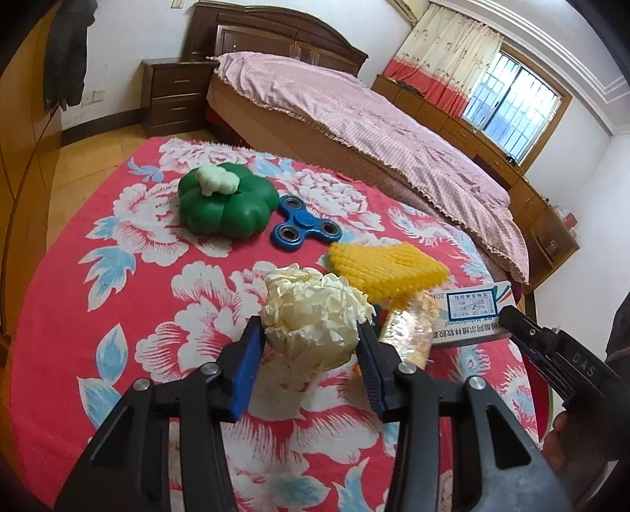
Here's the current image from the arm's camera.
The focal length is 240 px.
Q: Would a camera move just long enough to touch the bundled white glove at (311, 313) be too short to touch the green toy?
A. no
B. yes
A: B. yes
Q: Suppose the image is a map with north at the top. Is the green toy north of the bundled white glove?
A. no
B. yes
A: B. yes
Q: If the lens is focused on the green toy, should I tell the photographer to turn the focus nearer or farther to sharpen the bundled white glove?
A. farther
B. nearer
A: B. nearer
